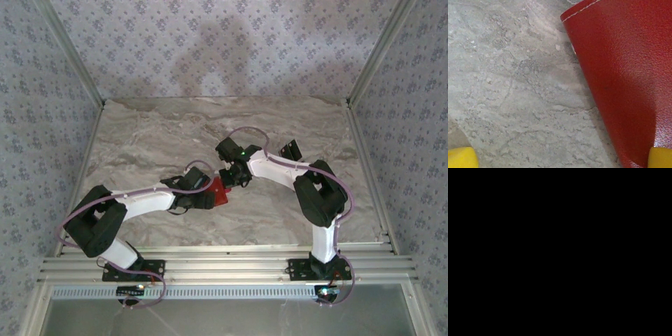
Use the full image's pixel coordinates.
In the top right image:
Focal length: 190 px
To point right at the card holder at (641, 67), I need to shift 3.5 cm right and 4.4 cm up.
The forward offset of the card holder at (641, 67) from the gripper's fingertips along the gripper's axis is 0.8 cm.
